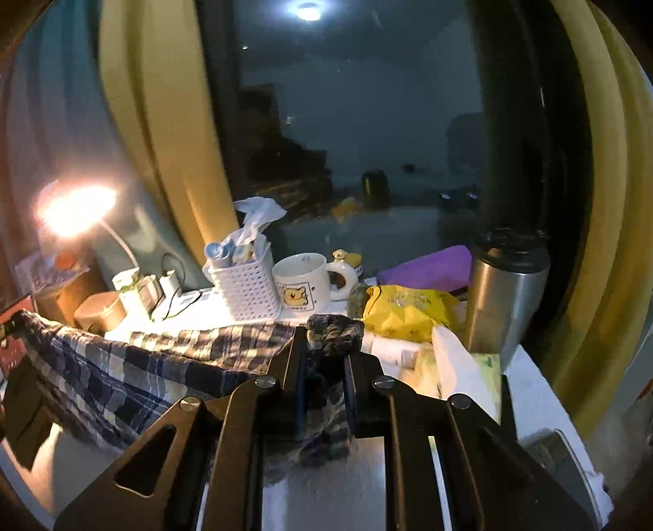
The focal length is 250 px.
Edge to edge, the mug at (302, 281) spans 132mm.
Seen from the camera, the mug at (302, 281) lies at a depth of 413mm.
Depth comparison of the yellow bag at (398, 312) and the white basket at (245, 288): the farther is the white basket.
